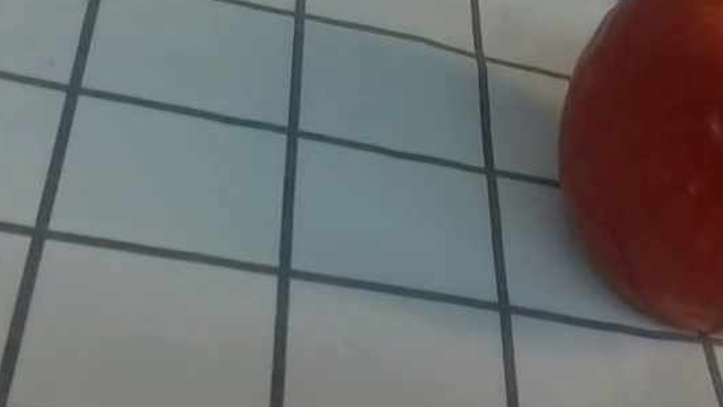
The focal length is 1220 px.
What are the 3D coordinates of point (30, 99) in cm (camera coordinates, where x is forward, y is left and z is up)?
(25.6, 6.9, 2.2)

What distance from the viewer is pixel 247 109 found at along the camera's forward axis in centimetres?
26.7

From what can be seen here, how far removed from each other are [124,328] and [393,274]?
5.5cm

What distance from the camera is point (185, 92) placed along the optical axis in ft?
0.874

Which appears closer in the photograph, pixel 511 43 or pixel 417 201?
pixel 417 201

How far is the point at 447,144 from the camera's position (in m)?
0.276

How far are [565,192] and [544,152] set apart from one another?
3.5 cm

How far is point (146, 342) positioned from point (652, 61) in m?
0.107

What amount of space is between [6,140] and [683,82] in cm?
13.3

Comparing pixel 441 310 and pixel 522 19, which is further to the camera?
pixel 522 19

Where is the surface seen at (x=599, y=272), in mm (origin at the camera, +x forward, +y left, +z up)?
(262, -51, -15)

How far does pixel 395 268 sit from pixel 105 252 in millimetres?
57

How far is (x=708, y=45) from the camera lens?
221 millimetres

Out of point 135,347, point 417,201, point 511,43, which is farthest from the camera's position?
point 511,43

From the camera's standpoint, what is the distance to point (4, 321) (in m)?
0.219

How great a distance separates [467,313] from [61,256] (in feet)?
0.263

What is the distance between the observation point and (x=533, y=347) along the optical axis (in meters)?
0.247

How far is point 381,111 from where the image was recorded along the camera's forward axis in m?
0.277

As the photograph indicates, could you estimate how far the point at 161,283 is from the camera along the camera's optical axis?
0.235 metres

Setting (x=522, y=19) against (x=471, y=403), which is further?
(x=522, y=19)

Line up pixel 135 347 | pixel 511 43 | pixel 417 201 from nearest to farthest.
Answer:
pixel 135 347
pixel 417 201
pixel 511 43

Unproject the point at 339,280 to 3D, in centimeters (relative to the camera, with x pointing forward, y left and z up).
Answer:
(24.3, 0.4, -1.5)

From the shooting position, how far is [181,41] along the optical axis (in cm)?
27.7
